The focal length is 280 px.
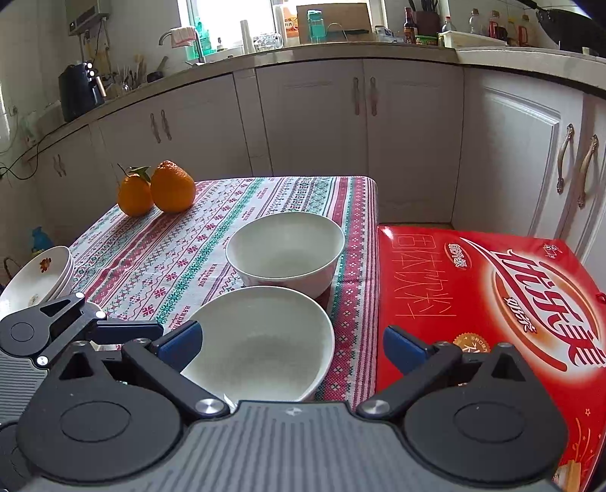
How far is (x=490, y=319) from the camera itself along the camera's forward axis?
0.737 ft

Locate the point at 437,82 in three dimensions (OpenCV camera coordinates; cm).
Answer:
(50.5, -62.3, 75.0)

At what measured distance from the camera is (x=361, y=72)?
0.796 meters

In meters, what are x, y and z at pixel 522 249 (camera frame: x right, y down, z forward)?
(0.314, -0.014, 0.291)

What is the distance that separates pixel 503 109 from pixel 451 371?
0.810m

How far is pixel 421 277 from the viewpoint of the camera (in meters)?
0.285

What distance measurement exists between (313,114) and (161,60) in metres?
1.085

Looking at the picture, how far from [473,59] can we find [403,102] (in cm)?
32.4

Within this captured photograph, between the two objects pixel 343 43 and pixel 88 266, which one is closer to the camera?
pixel 88 266

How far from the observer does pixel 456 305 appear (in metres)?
0.246

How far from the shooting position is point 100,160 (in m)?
1.143

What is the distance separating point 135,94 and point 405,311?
4.140 feet

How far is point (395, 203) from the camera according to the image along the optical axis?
1.096 m

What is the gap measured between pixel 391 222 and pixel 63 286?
3.775 ft

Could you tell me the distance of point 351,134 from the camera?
3.126 ft

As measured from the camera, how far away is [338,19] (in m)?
0.968

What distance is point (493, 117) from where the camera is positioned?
586 mm

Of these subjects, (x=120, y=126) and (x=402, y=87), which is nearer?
(x=402, y=87)

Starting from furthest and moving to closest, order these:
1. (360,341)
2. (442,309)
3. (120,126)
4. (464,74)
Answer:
1. (120,126)
2. (464,74)
3. (442,309)
4. (360,341)

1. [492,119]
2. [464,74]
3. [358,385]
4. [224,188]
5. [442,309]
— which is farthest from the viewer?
[464,74]

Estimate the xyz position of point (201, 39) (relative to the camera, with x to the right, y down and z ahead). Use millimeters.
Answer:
(-502, -1210, 1133)

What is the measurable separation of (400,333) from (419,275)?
194 mm

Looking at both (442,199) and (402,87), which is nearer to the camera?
(402,87)
